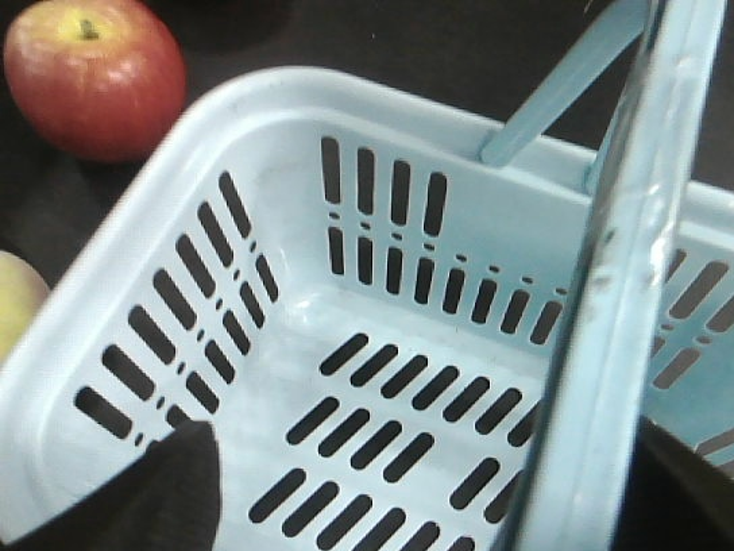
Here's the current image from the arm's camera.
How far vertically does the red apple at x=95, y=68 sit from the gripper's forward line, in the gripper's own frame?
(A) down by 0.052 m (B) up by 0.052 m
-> B
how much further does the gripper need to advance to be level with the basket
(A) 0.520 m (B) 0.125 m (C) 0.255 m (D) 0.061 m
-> C
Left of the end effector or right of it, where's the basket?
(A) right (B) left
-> B
